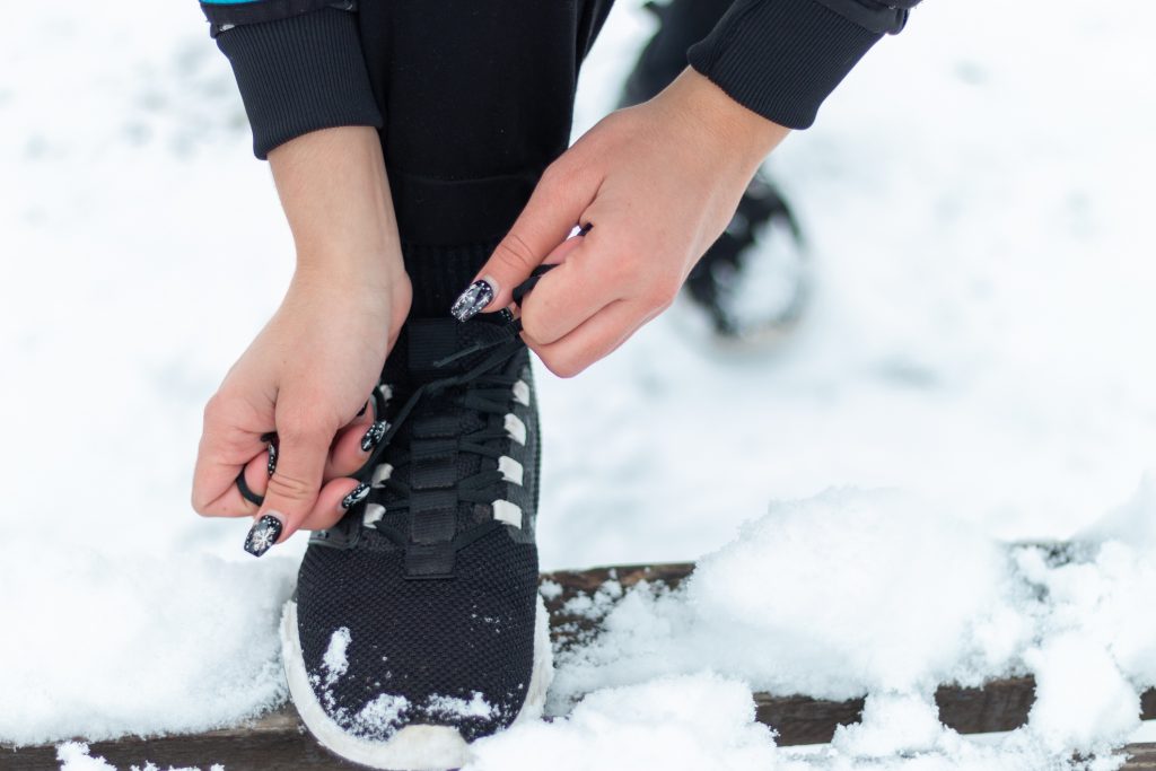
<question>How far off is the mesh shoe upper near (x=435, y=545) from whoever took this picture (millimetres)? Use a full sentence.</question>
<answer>The mesh shoe upper near (x=435, y=545) is at a depth of 727mm.</answer>
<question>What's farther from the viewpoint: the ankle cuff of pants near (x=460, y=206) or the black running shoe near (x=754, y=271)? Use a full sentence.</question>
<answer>Of the ankle cuff of pants near (x=460, y=206) and the black running shoe near (x=754, y=271), the one sitting further away is the black running shoe.</answer>
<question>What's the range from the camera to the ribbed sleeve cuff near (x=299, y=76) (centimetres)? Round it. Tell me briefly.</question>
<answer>The ribbed sleeve cuff near (x=299, y=76) sits 70cm from the camera.</answer>
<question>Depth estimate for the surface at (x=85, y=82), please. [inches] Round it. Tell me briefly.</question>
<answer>From the lens, the surface at (x=85, y=82) is about 49in away.</answer>
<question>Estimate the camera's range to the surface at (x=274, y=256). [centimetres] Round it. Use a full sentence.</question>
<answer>From the viewpoint of this photo, the surface at (x=274, y=256) is 110cm away.</answer>
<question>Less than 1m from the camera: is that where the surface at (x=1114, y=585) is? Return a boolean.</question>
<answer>True</answer>
